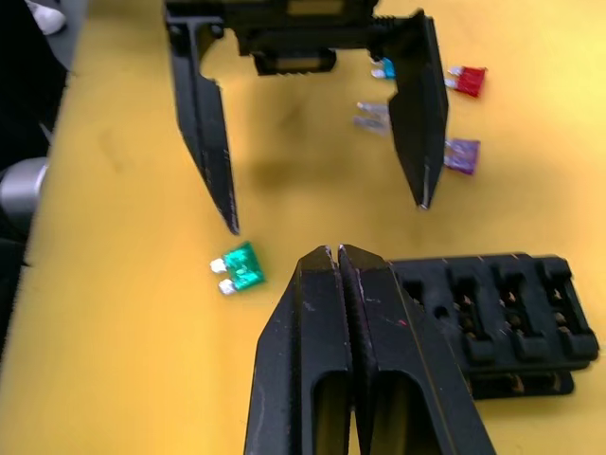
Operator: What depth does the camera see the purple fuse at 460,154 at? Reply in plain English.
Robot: 17.1 centimeters or so.
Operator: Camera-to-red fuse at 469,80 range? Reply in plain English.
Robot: I'd estimate 19.0 centimeters.
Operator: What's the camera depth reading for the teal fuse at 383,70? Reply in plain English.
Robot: 19.5 centimeters or so.
